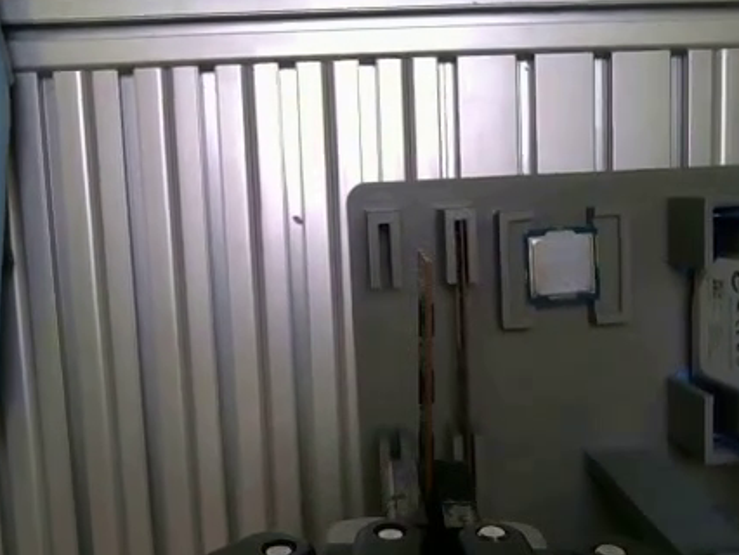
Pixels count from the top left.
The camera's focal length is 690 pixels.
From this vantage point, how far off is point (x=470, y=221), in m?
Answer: About 0.319 m.
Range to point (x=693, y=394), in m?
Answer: Around 0.329 m.
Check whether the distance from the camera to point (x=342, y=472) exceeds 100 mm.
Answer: Yep.
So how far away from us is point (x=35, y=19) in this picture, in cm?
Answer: Roughly 33.0 cm.
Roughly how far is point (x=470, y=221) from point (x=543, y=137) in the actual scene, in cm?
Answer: Approximately 6.5 cm.
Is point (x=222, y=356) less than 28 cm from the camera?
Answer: Nope.
